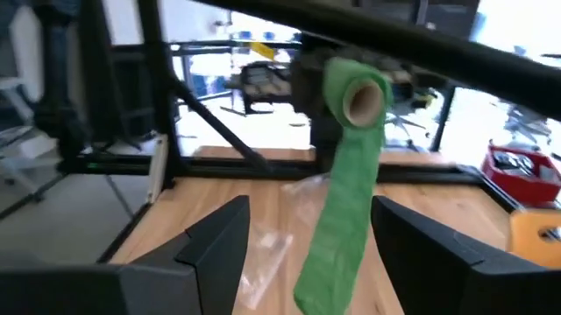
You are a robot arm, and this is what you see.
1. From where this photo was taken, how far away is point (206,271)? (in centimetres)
From the viewpoint of this photo, point (206,271) is 6.5cm away.
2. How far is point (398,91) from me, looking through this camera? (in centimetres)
The range from the camera to point (398,91) is 29.5cm.
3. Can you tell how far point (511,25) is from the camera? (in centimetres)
Seen from the camera, point (511,25) lies at a depth of 301.6cm.
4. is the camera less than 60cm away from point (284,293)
Yep
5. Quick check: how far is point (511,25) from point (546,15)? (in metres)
Going straight from point (511,25) to point (546,15) covers 0.288m.
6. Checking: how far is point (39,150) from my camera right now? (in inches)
Point (39,150) lies at roughly 91.3in from the camera.
